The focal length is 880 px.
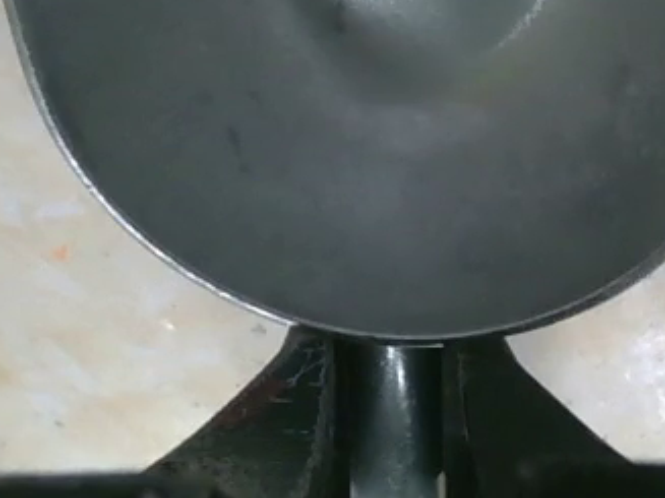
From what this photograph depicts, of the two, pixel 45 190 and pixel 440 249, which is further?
pixel 45 190

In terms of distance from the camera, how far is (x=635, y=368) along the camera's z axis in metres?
0.16

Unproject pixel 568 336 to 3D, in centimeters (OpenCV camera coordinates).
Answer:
(4.4, 1.6, 16.1)

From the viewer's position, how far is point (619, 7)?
0.11m

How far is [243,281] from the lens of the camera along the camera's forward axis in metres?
0.11

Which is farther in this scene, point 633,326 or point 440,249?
point 633,326

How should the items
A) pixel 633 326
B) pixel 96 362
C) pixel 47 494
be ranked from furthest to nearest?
pixel 96 362 > pixel 633 326 > pixel 47 494

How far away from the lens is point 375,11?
120 mm

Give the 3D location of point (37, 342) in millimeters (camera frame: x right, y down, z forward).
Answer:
(-59, 19, 188)

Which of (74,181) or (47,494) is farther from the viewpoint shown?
(74,181)

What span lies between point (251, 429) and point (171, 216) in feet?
0.12

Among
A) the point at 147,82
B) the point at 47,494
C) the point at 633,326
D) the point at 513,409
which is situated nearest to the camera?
the point at 47,494

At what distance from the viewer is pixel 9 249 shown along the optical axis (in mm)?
174

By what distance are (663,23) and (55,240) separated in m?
0.12

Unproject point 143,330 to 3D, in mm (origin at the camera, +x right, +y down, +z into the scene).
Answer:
(-36, 16, 180)

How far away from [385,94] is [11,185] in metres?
0.08

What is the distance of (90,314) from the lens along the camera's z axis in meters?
0.18

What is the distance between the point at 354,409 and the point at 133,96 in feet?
0.16

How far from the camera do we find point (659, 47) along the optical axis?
0.350ft

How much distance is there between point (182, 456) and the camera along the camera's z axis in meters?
0.09

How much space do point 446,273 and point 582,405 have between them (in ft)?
0.24

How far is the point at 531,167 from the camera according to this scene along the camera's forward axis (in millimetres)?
114
